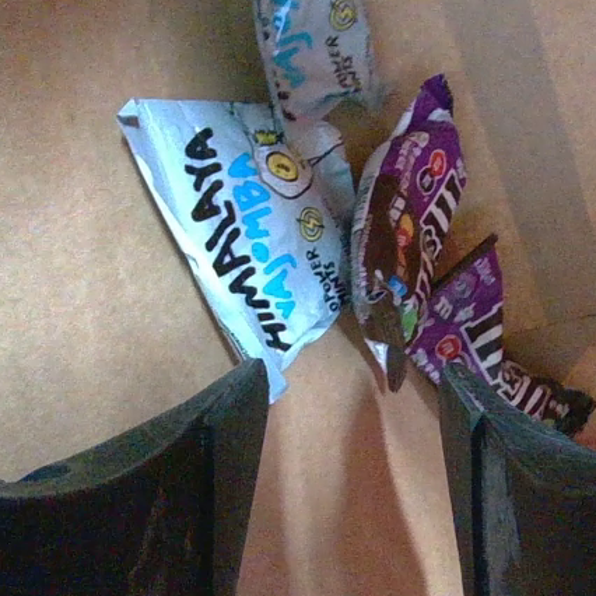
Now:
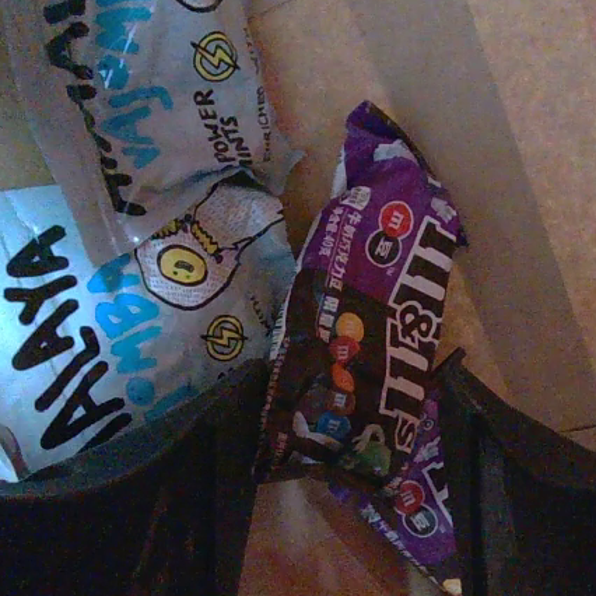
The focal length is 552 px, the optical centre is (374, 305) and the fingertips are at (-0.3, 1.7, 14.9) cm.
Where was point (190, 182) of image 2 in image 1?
[323, 100]
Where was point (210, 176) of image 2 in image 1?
[335, 98]
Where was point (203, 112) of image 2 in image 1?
[331, 52]
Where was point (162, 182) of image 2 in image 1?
[306, 99]
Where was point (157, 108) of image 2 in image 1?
[303, 47]
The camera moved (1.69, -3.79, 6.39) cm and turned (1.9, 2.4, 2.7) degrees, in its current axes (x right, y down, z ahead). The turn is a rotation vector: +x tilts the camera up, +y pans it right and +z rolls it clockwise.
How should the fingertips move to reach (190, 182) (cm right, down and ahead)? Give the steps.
In image 1: (323, 100)
Lens distortion: small
Without the rotation = (323, 100) rotated by (-1.9, -2.4, -2.7) degrees = (291, 123)
Shift in x = 291 - 190 = 101 px
Pixels from centre = 291 - 374 = -83 px
Depth = (focal length * move right - pixels from centre * move ahead) / shift = (552 * 1.69 - (-83) * 6.39) / 101 = (932.88 - (-530.37)) / 101 = 1463.25 / 101 = 14.5 cm
Right of the camera = (x - centre x) * depth / focal length = (190 - 374) * 14.5 / 552 = -4.8 cm
Down from the camera = (y - centre y) * depth / focal length = (182 - 305) * 14.5 / 552 = -3.2 cm
Offset = (right, down, depth) - fingertips = (-4.8, -3.2, 14.5) - (-0.3, 1.7, 14.9) = (-4.5, -4.9, -0.4) cm
Would the fingertips close on that exact spot? no
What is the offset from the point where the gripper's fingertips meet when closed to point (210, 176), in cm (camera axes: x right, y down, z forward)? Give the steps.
In image 1: (335, 98)
Lens distortion: small
Without the rotation = (335, 98) rotated by (-1.9, -2.4, -2.7) degrees = (303, 120)
Shift in x = 303 - 210 = 93 px
Pixels from centre = 303 - 374 = -71 px
Depth = (focal length * move right - pixels from centre * move ahead) / shift = (552 * 1.69 - (-71) * 6.39) / 93 = (932.88 - (-453.69)) / 93 = 1386.57 / 93 = 14.9 cm
Right of the camera = (x - centre x) * depth / focal length = (210 - 374) * 14.9 / 552 = -4.4 cm
Down from the camera = (y - centre y) * depth / focal length = (176 - 305) * 14.9 / 552 = -3.5 cm
Offset = (right, down, depth) - fingertips = (-4.4, -3.5, 14.9) - (-0.3, 1.7, 14.9) = (-4.1, -5.2, 0.0) cm
Would the fingertips close on that exact spot? no
